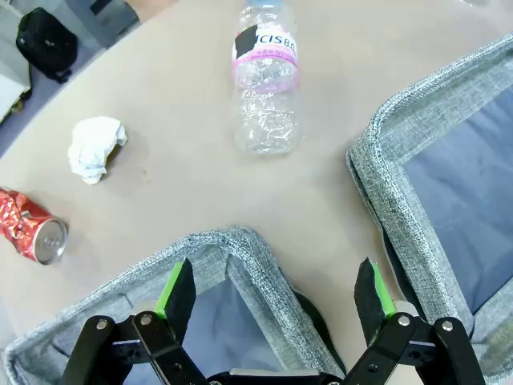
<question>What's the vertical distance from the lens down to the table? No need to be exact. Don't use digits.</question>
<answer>Nine inches</answer>
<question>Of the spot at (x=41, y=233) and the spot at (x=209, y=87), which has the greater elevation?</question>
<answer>The spot at (x=41, y=233)</answer>
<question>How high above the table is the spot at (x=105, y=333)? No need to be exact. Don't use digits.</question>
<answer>Six inches</answer>
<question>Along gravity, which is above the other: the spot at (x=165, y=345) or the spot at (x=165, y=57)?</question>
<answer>The spot at (x=165, y=345)</answer>
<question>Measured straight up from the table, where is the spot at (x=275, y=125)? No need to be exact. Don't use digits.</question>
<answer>Two inches</answer>
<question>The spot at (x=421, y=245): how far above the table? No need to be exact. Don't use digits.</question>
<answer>Three inches</answer>
